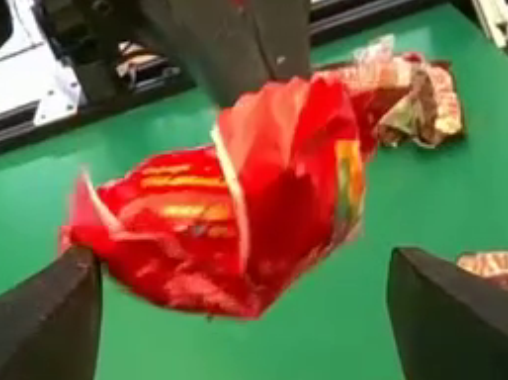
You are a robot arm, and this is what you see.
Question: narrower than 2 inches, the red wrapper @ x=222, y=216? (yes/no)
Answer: Yes.

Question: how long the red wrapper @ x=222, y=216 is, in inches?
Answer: Best guess, 1.7 inches.

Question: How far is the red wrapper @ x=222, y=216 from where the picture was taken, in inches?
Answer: Maybe 3.8 inches.

